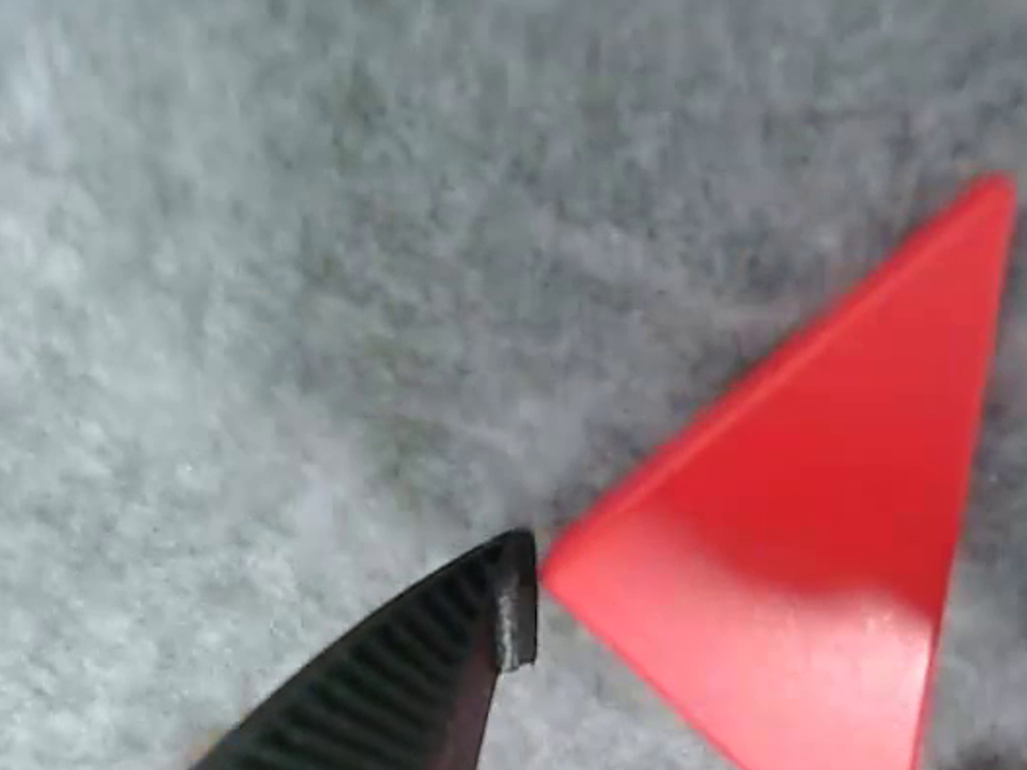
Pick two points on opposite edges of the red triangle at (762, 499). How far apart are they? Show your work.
True size: about 3.8 cm
Endpoints: (631, 476), (955, 534)
Size in pixels = sqrt((955 - 631)^2 + (534 - 476)^2) = 329 px
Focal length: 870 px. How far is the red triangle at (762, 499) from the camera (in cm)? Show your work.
Depth = focal length * true size / size in pixels = 870 * 3.8 / 329 = 10.0 cm
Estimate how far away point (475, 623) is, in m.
0.10
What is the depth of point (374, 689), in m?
0.09
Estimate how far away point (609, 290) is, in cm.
10.3
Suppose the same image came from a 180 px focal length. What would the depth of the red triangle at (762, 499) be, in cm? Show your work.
Depth = focal length * true size / size in pixels = 180 * 3.8 / 329 = 2.1 cm
